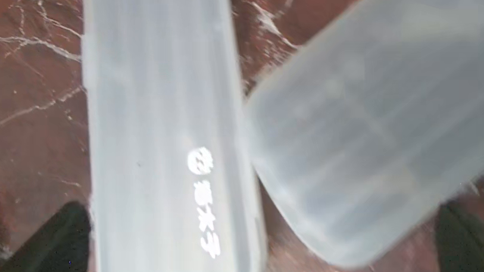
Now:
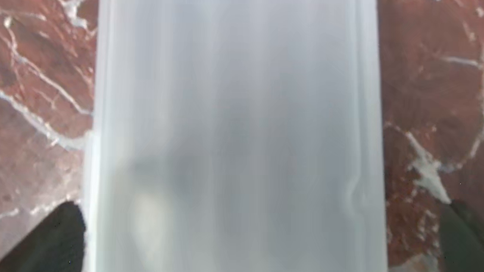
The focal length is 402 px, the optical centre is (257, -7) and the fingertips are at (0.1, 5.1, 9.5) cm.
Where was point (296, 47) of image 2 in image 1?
out of view
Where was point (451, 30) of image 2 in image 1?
out of view
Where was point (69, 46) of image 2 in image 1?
[74, 6]
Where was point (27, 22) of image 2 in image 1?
[50, 0]
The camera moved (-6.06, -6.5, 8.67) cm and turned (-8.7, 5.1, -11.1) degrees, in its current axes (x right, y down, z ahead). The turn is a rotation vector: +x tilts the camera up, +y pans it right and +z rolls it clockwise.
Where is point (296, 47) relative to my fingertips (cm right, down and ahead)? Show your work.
Match in image 1: out of view, so can't triangulate
Depth by eye ~ 11.8 cm
Right of the camera = (x - centre x) * depth / focal length = (296 - 257) * 11.8 / 402 = 1.1 cm
Down from the camera = (y - centre y) * depth / focal length = (47 - (-7)) * 11.8 / 402 = 1.6 cm
Offset = (right, down, depth) - fingertips = (1.1, 1.6, 11.8) - (0.1, 5.1, 9.5) = (1.0, -3.5, 2.3) cm
Between the fingers? no
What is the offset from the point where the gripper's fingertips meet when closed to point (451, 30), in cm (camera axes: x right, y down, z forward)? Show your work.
Match in image 1: out of view, so can't triangulate
Depth by eye ~ 11.6 cm
Right of the camera = (x - centre x) * depth / focal length = (451 - 257) * 11.6 / 402 = 5.6 cm
Down from the camera = (y - centre y) * depth / focal length = (30 - (-7)) * 11.6 / 402 = 1.1 cm
Offset = (right, down, depth) - fingertips = (5.6, 1.1, 11.6) - (0.1, 5.1, 9.5) = (5.5, -4.0, 2.1) cm
Between the fingers? no
